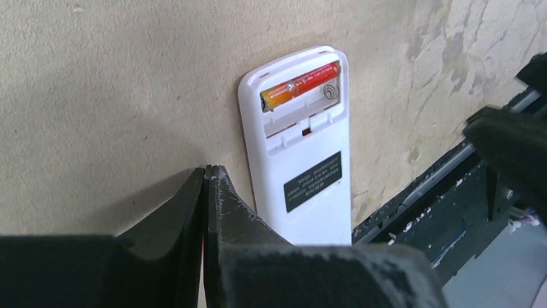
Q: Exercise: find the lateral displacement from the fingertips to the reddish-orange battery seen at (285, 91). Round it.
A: 3 cm to the right, approximately.
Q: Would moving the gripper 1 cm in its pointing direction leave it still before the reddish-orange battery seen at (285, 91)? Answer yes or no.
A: Yes
